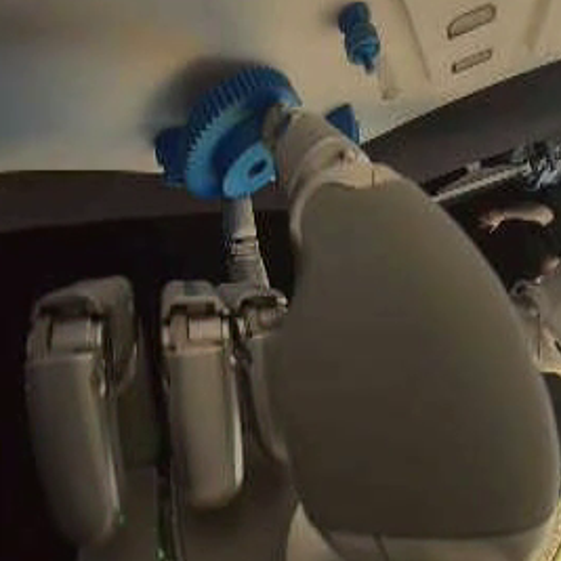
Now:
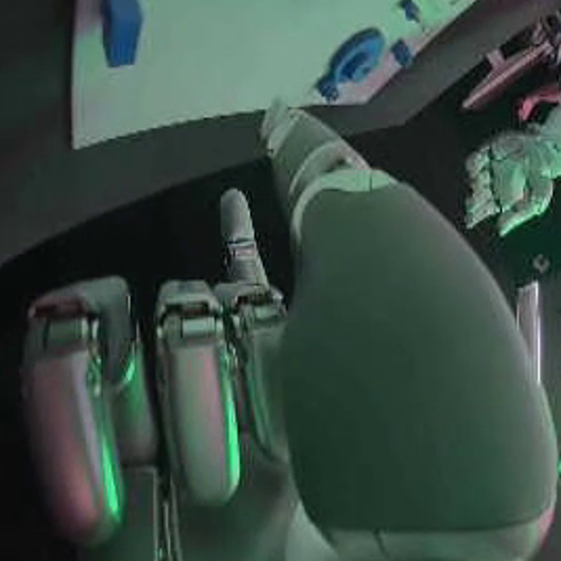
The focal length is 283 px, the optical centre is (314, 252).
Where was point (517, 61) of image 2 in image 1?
[492, 175]
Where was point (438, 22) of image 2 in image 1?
[420, 96]
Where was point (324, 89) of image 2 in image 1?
[162, 159]
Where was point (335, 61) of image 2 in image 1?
[172, 112]
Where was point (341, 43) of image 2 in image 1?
[181, 73]
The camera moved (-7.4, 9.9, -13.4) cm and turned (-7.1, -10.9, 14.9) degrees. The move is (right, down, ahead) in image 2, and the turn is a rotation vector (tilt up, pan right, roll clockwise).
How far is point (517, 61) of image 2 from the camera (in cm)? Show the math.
In image 1: (492, 175)
Lens distortion: too large to triangulate
Estimated depth ≈ 117.6 cm
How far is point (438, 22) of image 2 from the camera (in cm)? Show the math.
In image 1: (420, 96)
Lens distortion: too large to triangulate
Estimated depth ≈ 28.7 cm
